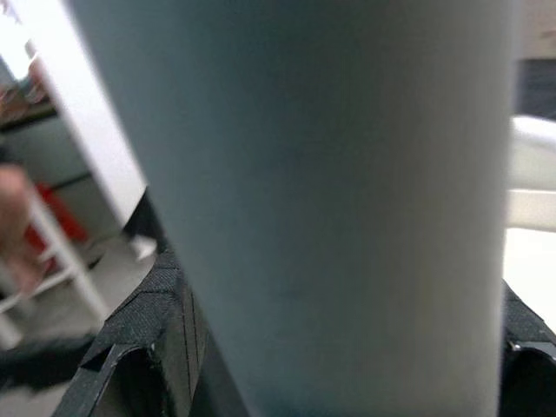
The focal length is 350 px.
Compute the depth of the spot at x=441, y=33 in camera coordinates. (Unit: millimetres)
Maybe 39 mm.
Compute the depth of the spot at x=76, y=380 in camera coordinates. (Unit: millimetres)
Maybe 57 mm.
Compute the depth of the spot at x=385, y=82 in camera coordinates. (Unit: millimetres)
Maybe 40 mm.
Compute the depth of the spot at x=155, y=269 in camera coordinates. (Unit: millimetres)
Maybe 77 mm.
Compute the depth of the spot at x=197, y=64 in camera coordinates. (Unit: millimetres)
Maybe 40 mm.
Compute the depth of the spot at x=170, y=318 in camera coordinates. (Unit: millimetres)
Maybe 65 mm.
